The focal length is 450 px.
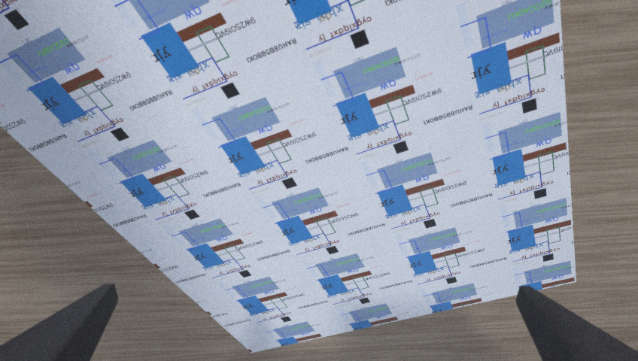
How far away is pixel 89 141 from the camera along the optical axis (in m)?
0.184

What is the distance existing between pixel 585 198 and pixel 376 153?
105 mm

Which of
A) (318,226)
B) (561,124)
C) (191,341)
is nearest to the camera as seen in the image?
(561,124)

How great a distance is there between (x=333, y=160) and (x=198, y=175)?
60 millimetres

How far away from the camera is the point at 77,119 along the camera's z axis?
0.177 m

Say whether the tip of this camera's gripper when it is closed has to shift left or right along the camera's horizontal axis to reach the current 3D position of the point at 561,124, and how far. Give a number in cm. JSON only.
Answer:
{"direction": "right", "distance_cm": 9.9}

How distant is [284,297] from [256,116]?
0.127m

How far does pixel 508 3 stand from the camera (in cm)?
14.7

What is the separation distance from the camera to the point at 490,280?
25.2cm

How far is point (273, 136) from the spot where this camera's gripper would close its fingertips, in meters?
0.085

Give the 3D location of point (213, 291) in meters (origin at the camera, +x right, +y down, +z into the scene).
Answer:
(-0.061, 0.064, 0.258)

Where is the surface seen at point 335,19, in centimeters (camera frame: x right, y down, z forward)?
(0.5, -5.4, 15.0)

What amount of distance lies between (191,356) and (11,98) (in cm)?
21.2

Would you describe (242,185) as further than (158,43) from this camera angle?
Yes

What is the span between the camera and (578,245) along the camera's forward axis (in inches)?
9.14

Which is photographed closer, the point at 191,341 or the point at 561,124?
the point at 561,124

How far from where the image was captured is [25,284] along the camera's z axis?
0.829ft

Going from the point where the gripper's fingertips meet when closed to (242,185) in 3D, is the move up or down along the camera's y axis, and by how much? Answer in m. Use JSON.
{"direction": "up", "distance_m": 0.027}

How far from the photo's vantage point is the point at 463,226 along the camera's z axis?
0.725ft

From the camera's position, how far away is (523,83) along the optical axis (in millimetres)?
167

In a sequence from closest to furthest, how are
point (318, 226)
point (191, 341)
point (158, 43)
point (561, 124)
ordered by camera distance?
point (158, 43) → point (561, 124) → point (318, 226) → point (191, 341)

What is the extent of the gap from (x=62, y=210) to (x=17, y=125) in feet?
0.161

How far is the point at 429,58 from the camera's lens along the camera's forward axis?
0.160 metres

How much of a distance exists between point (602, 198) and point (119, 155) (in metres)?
0.219

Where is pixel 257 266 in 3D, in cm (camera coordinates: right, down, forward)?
(-3.3, 4.7, 24.2)

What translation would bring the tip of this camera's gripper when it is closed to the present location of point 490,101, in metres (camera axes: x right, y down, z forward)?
(0.067, -0.060, 0.058)
